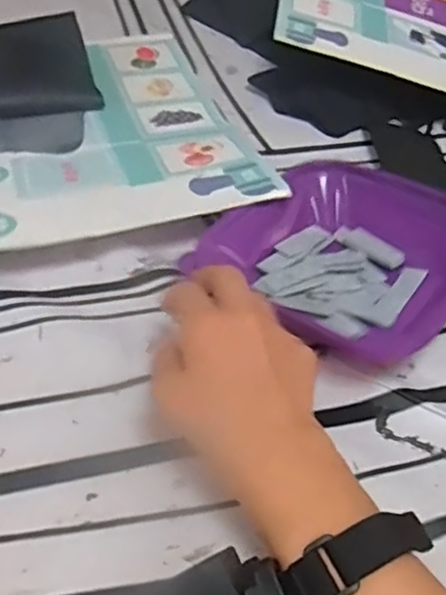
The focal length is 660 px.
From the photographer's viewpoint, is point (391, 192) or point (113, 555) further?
point (391, 192)

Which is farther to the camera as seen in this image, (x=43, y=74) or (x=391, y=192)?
(x=43, y=74)

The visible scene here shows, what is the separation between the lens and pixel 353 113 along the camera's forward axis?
66.9 cm

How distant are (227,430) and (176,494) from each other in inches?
2.85

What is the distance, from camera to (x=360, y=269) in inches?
19.55

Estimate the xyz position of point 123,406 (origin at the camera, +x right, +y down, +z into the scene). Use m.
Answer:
(-0.061, 0.069, 0.414)

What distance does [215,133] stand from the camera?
63.1 centimetres

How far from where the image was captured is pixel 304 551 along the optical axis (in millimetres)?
281

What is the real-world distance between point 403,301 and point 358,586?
0.813 ft

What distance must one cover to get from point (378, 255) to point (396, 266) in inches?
0.65

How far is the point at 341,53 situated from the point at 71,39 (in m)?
0.270

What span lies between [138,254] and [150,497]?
0.204 meters

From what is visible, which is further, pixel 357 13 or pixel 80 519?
pixel 357 13

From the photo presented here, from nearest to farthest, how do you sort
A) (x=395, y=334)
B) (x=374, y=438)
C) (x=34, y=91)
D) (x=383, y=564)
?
(x=383, y=564)
(x=374, y=438)
(x=395, y=334)
(x=34, y=91)

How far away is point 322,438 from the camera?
0.329m

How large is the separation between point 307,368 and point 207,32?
23.08 inches

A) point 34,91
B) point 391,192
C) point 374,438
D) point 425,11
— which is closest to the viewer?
point 374,438

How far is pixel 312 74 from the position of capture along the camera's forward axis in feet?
2.262

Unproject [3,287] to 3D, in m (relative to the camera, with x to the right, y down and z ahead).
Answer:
(-0.157, -0.006, 0.495)

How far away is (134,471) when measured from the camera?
38.2 centimetres

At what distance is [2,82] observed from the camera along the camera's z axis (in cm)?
66.8

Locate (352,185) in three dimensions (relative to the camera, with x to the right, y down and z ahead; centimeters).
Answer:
(10.6, -9.1, 53.8)

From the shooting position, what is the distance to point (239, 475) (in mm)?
307
